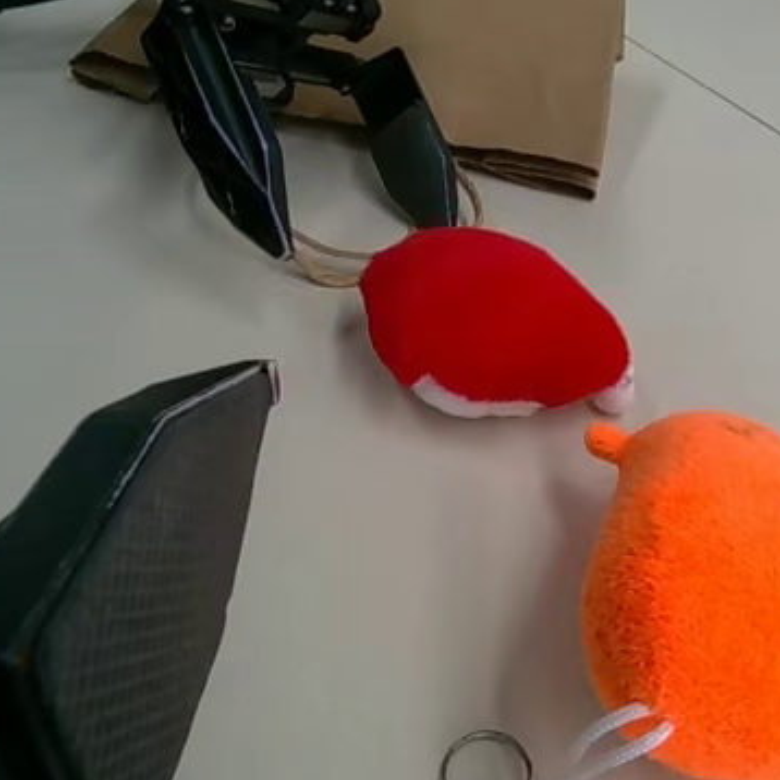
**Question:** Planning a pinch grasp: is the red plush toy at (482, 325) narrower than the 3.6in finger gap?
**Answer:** Yes

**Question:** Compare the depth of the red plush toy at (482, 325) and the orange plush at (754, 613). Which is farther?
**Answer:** The red plush toy is further.

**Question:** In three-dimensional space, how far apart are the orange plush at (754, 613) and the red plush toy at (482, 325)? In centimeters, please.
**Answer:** Approximately 9.5cm.

